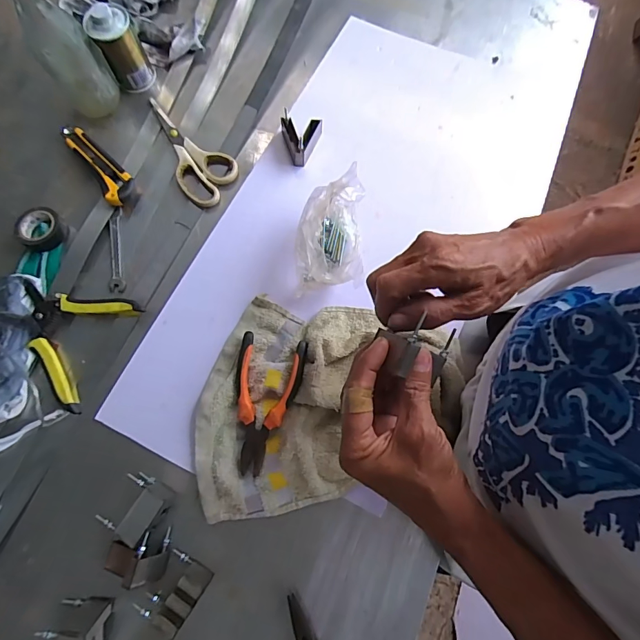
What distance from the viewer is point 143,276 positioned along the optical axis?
20.18 inches

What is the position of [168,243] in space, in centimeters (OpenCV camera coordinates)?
(-19.6, -10.0, 53.0)

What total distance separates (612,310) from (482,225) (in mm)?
321

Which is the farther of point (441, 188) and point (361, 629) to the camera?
point (441, 188)

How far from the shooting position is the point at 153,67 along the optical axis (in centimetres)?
58.8

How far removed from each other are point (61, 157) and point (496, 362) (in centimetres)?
57.9

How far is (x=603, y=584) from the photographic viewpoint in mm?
244

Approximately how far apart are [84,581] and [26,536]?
8.4 cm

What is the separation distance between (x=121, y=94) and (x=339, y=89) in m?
0.31

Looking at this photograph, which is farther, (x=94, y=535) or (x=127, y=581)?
(x=94, y=535)

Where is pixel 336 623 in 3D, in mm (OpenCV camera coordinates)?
(17, 319, 430)

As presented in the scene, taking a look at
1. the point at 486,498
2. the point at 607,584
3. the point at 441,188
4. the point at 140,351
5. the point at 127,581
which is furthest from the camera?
the point at 441,188

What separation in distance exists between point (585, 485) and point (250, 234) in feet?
1.42

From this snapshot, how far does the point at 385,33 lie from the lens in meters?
0.60

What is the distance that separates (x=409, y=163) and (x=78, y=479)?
1.856 ft

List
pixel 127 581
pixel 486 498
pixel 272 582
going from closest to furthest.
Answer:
1. pixel 486 498
2. pixel 127 581
3. pixel 272 582

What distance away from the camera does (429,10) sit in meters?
0.62

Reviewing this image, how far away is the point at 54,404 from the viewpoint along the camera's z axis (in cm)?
47.3

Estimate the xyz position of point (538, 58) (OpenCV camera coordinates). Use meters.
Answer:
(0.317, -0.379, 0.593)

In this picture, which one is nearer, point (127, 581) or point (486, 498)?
point (486, 498)

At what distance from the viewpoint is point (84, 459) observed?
479 mm

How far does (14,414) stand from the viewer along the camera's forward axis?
0.46m

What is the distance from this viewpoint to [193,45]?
58.2cm
